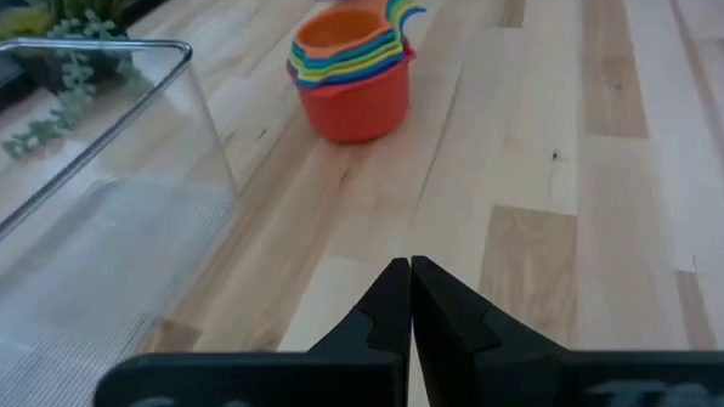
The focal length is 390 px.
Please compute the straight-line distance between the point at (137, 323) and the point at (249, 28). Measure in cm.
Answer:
35.5 centimeters
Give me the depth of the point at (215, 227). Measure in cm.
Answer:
24.9 centimeters
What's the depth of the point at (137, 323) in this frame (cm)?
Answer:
21.1 centimeters
